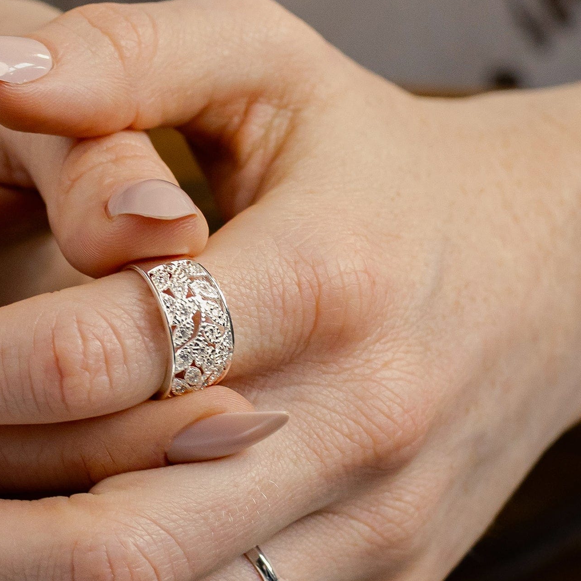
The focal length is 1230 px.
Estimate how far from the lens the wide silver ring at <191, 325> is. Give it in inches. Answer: 7.0
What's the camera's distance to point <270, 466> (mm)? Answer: 191
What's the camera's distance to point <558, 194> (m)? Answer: 0.246
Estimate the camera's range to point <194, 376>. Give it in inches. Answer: 7.2
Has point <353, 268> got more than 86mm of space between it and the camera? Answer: Yes
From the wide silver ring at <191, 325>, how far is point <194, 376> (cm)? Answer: 0.9
